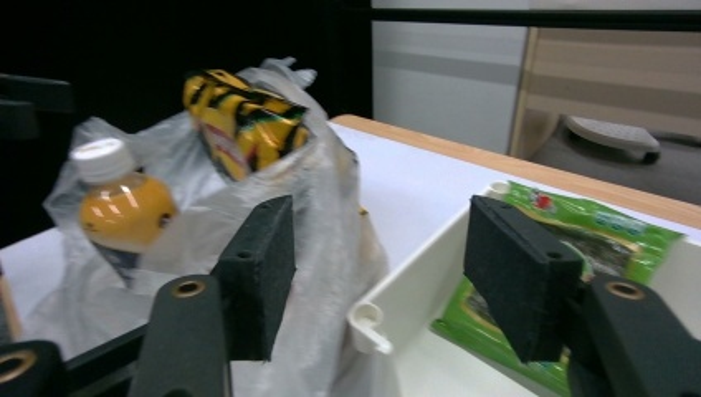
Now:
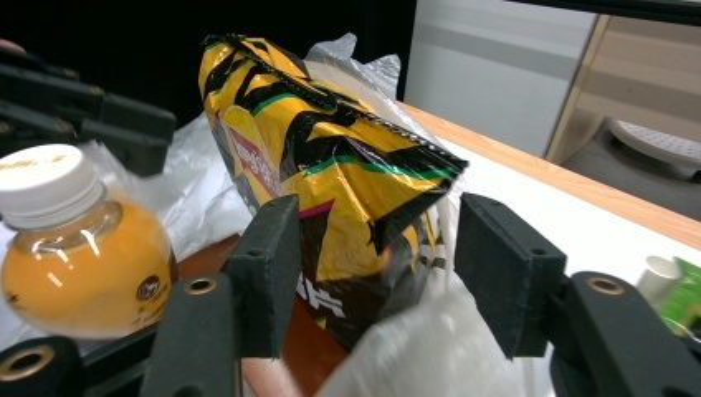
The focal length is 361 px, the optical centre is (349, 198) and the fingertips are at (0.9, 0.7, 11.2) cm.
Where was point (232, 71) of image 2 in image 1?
[203, 90]
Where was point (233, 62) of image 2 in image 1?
[203, 84]
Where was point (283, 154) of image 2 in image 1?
[236, 128]
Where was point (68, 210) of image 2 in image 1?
[115, 172]
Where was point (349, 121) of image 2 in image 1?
[262, 101]
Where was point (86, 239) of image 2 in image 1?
[125, 190]
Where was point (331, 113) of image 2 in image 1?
[255, 100]
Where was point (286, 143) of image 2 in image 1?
[236, 121]
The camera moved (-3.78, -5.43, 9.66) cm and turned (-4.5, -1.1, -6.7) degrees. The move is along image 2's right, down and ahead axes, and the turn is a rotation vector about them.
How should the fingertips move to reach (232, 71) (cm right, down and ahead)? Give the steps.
Match in image 1: (203, 90)
Lens distortion: small
With the camera's turn undone = (203, 90) rotated by (4.5, 1.1, 6.7) degrees = (222, 43)
Shift in y = 43 - 71 = -28 px
Pixels from centre = 43 - 198 = -155 px
Depth = (focal length * move down - pixels from centre * move ahead) / shift = (361 * (-5.43) - (-155) * 9.66) / (-28) = (-1960.23 - (-1497.3)) / (-28) = -462.93 / (-28) = 16.5 cm
Right of the camera = (x - centre x) * depth / focal length = (232 - 349) * 16.5 / 361 = -5.3 cm
Down from the camera = (y - centre y) * depth / focal length = (71 - 198) * 16.5 / 361 = -5.8 cm
Offset = (right, down, depth) - fingertips = (-5.3, -5.8, 16.5) - (0.9, 0.7, 11.2) = (-6.2, -6.5, 5.3) cm
Would the fingertips close on that exact spot? no
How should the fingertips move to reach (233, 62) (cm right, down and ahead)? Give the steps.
Match in image 1: (203, 84)
Lens distortion: small
With the camera's turn undone = (203, 84) rotated by (4.5, 1.1, 6.7) degrees = (223, 37)
Shift in y = 37 - 62 = -25 px
Pixels from centre = 37 - 198 = -161 px
Depth = (focal length * move down - pixels from centre * move ahead) / shift = (361 * (-5.43) - (-161) * 9.66) / (-25) = (-1960.23 - (-1555.26)) / (-25) = -404.97 / (-25) = 16.2 cm
Right of the camera = (x - centre x) * depth / focal length = (233 - 349) * 16.2 / 361 = -5.2 cm
Down from the camera = (y - centre y) * depth / focal length = (62 - 198) * 16.2 / 361 = -6.1 cm
Offset = (right, down, depth) - fingertips = (-5.2, -6.1, 16.2) - (0.9, 0.7, 11.2) = (-6.1, -6.8, 5.0) cm
Would the fingertips close on that exact spot? no
